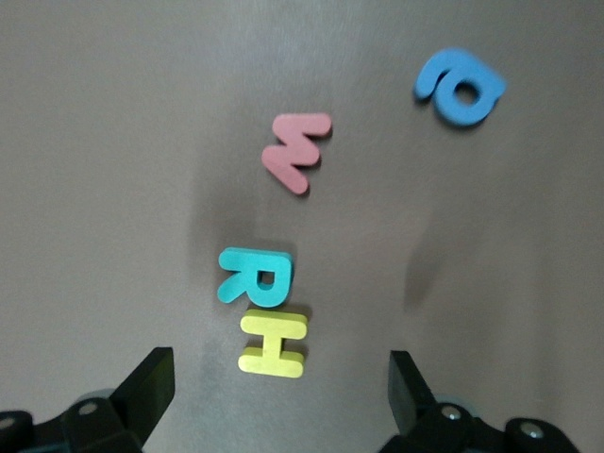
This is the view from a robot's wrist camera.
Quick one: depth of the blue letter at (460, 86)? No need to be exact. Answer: 15 centimetres.
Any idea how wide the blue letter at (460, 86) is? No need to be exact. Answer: 3 centimetres.
